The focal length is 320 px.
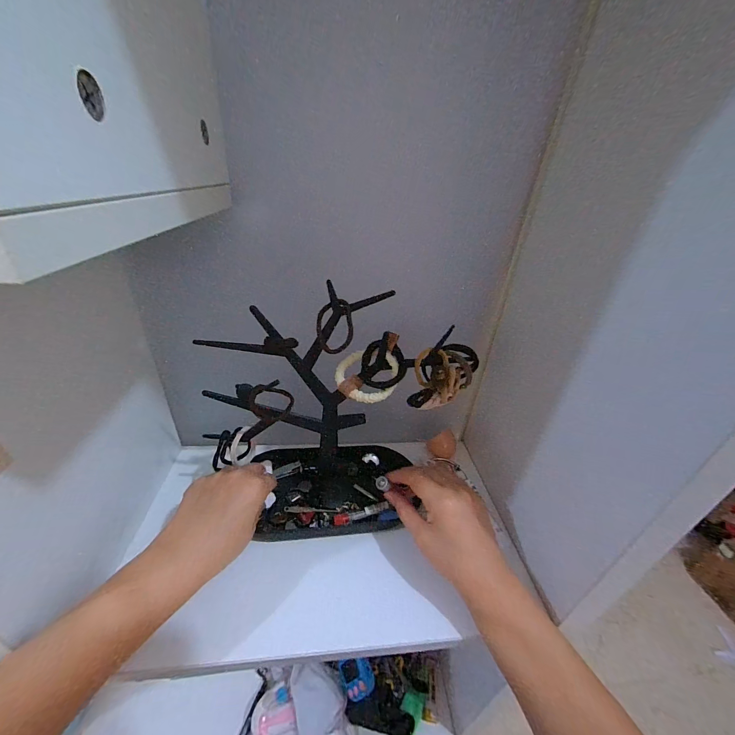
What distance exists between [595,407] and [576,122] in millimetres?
258

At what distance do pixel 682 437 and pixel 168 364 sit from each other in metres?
0.479

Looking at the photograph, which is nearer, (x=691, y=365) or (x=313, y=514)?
(x=691, y=365)

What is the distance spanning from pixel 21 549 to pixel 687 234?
514 millimetres

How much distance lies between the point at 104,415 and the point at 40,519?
92 millimetres

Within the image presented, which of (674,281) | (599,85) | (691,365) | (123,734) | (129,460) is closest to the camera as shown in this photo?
(691,365)

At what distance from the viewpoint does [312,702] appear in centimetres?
49.2

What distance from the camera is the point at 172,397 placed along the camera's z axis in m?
0.403

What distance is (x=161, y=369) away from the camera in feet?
1.247

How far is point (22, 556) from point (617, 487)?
1.401 ft

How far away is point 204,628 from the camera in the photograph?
26.4 centimetres

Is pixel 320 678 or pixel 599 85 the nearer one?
pixel 599 85

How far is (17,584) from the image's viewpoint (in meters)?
0.213

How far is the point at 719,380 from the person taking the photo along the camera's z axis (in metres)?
0.182

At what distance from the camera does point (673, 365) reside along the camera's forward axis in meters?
0.214

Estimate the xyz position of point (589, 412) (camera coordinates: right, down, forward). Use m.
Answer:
(0.190, 0.039, 0.271)

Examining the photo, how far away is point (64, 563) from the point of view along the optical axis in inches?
9.90

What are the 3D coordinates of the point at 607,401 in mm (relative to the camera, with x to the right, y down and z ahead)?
(194, 28, 256)

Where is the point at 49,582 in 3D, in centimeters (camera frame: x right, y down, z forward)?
(-23.8, 16.1, 23.7)

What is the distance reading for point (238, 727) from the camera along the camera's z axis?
49.8 cm

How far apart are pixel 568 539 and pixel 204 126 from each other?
1.450 ft

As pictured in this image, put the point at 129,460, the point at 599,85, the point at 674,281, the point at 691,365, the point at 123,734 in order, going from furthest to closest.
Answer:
the point at 123,734 > the point at 129,460 > the point at 599,85 > the point at 674,281 > the point at 691,365

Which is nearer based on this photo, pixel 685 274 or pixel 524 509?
pixel 685 274
